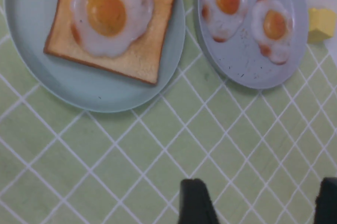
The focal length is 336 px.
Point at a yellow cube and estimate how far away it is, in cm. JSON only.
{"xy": [321, 23], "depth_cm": 47.0}
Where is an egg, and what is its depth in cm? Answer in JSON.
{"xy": [108, 17], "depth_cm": 31.0}
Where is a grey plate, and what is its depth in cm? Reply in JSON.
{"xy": [246, 65], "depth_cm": 44.9}
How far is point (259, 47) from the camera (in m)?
0.46
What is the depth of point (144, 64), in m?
0.33
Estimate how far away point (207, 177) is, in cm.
41.8
